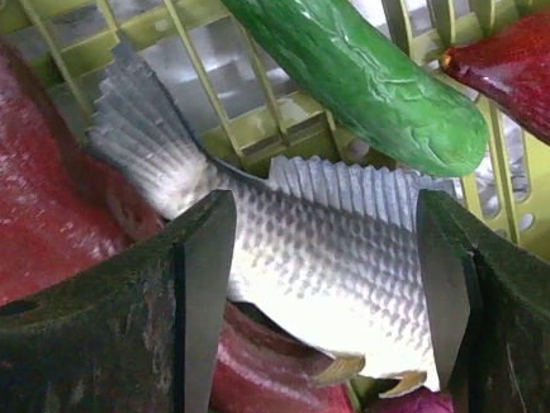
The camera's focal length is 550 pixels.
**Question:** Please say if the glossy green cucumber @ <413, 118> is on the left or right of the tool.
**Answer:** Right

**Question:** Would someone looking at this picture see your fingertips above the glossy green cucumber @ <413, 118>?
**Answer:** No

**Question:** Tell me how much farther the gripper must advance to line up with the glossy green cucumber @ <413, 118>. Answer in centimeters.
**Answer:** Roughly 2.0 cm

